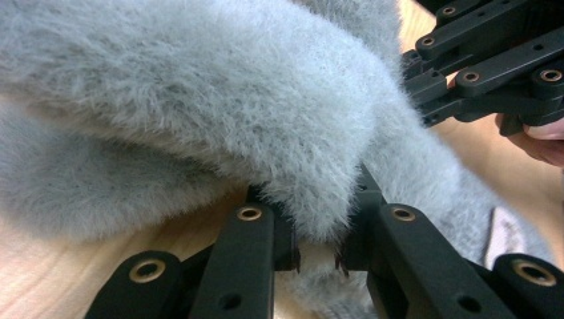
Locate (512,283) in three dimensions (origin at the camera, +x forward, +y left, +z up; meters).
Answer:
(0.054, -0.044, -0.024)

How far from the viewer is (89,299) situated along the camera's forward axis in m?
0.111

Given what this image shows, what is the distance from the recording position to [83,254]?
11.3cm

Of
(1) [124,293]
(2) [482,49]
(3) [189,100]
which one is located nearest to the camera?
(1) [124,293]

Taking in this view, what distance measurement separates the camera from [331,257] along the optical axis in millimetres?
86

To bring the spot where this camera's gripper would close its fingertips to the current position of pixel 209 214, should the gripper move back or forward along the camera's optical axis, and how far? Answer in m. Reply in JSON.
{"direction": "forward", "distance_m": 0.019}

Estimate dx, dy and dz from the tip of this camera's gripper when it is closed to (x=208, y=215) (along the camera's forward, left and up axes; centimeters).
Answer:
(1.9, 4.4, -1.8)

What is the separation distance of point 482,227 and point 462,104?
100 mm

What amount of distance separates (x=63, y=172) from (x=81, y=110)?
0.039 m

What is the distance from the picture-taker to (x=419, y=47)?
13.5cm

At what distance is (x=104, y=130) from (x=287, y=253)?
58 mm

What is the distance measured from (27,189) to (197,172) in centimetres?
5.6

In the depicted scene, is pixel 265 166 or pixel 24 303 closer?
pixel 265 166

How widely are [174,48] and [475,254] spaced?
19.1 centimetres

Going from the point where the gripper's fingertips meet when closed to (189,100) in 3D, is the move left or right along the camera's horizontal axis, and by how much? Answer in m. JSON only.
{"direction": "left", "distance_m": 0.033}

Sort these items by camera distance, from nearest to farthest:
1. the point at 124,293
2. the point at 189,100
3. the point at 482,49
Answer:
the point at 124,293 → the point at 189,100 → the point at 482,49

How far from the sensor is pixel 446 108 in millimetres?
123

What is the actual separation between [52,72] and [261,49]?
0.164 feet

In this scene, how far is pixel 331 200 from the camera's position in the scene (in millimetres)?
82

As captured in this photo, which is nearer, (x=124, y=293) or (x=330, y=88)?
(x=124, y=293)

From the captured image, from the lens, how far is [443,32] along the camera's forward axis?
133 millimetres

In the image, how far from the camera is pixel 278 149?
0.078m

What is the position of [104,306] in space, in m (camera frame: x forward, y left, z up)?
(0.050, 0.031, -0.026)

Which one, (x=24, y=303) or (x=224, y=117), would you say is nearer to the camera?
(x=224, y=117)

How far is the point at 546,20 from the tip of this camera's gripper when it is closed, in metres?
0.125

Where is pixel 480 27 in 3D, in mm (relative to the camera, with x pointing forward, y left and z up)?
(127, -88, 59)

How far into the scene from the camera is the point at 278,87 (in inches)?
3.07
